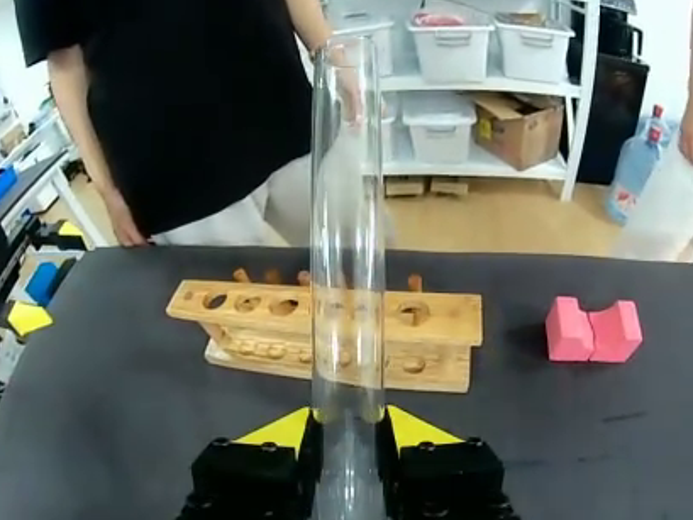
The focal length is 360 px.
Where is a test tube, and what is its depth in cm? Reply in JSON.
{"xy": [349, 183], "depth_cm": 10.1}
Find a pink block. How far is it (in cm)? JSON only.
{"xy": [615, 327], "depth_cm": 24.7}
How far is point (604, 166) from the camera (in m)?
1.428
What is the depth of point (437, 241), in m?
1.454
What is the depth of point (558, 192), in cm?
153.7
